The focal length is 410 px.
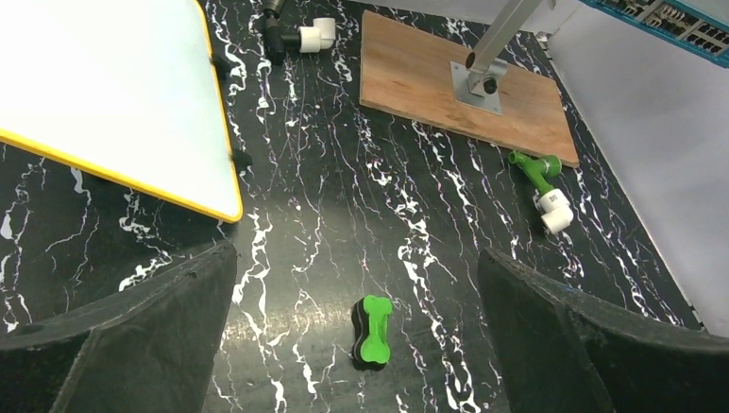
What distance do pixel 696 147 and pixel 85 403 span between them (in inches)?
37.03

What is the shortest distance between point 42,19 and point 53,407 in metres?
0.343

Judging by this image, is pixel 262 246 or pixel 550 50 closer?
pixel 262 246

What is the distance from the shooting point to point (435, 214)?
59.2 cm

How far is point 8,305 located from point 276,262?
24.5 cm

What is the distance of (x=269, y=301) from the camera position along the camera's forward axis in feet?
1.468

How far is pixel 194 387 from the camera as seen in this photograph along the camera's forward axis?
112 millimetres

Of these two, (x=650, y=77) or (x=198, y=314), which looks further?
(x=650, y=77)

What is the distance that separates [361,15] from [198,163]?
478mm

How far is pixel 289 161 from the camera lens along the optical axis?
0.540 m

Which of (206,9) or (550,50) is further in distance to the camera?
(550,50)

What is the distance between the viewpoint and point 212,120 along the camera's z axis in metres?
0.478

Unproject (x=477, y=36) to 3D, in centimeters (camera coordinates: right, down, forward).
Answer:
(23.8, -35.9, 85.7)

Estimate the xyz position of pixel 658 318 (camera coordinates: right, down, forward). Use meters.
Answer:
(0.485, 0.184, 0.671)

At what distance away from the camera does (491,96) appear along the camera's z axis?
0.749 metres

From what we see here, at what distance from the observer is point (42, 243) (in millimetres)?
389

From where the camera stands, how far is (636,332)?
7.2 cm

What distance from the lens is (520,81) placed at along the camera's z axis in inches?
32.12

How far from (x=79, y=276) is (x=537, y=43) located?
0.981 meters

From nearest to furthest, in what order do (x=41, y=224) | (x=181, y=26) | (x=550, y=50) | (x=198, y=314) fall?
(x=198, y=314)
(x=41, y=224)
(x=181, y=26)
(x=550, y=50)

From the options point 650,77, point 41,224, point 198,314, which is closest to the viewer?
point 198,314

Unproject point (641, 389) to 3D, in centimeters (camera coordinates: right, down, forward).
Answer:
(4.3, 2.8, 6.2)

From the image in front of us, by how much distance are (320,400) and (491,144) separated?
19.72 inches
